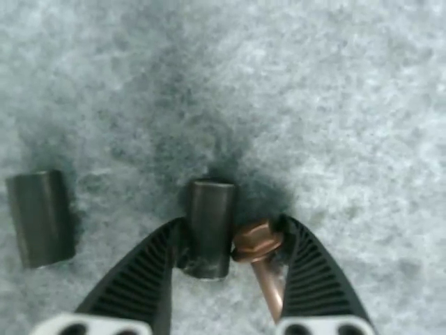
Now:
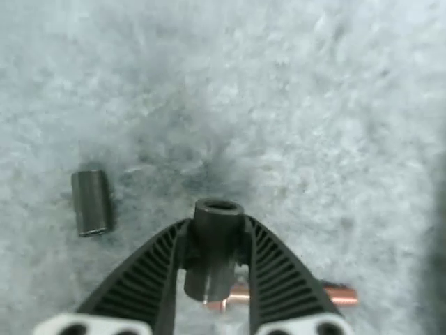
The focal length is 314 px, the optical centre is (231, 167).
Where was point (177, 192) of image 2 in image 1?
[170, 209]
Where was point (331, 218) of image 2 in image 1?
[386, 258]
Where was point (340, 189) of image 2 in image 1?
[406, 220]
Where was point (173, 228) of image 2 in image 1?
on the gripper
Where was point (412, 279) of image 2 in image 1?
out of view
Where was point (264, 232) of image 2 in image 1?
on the gripper
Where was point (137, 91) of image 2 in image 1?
[108, 43]
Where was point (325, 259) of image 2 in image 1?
[373, 316]
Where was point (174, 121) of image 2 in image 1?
[166, 98]
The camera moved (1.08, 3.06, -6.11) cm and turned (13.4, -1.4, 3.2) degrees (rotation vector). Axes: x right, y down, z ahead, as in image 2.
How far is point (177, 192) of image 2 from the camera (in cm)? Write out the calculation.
In image 1: (170, 209)
Lens distortion: small
Corrected for the turn = (170, 209) rotated by (-13.4, 1.4, -3.2) degrees = (179, 291)
Parallax in y = 291 - 192 = 99 px
Pixels from centre = 291 - 167 = 124 px
Depth = (focal length × move down - pixels from centre × move ahead) / parallax = (314 × 3.06 - 124 × (-6.11)) / 99 = (960.84 - (-757.64)) / 99 = 1718.48 / 99 = 17.4 cm
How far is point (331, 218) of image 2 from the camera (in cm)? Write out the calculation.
In image 1: (386, 258)
Lens distortion: small
Corrected for the turn = (386, 258) rotated by (-13.4, 1.4, -3.2) degrees = (420, 336)
Parallax in y = 336 - 218 = 118 px
Pixels from centre = 336 - 167 = 169 px
Depth = (focal length × move down - pixels from centre × move ahead) / parallax = (314 × 3.06 - 169 × (-6.11)) / 118 = (960.84 - (-1032.59)) / 118 = 1993.43 / 118 = 16.9 cm
